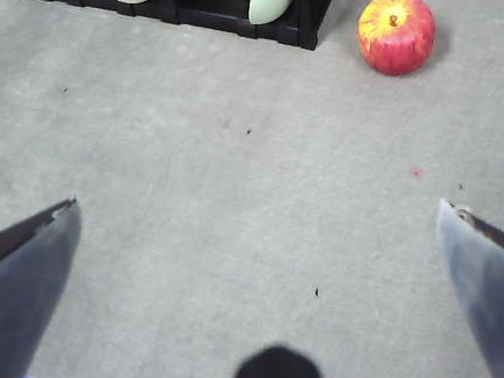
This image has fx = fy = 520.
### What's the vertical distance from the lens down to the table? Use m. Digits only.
0.410

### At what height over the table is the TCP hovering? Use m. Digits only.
0.287

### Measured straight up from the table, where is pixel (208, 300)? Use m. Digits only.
0.000

